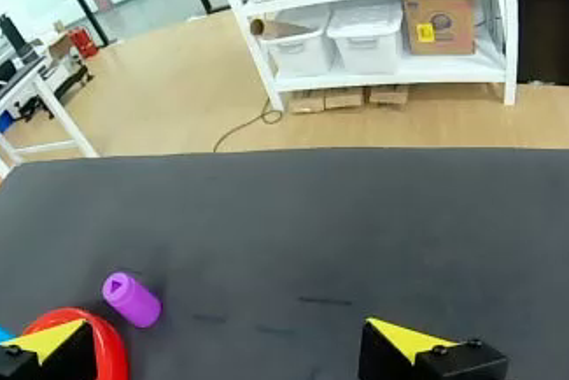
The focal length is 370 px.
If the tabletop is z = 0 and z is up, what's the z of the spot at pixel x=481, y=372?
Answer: It's 18.6cm up.
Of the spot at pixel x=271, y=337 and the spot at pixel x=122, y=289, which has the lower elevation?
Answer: The spot at pixel x=271, y=337 is lower.
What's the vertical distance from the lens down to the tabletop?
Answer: The camera is at 28.0cm.
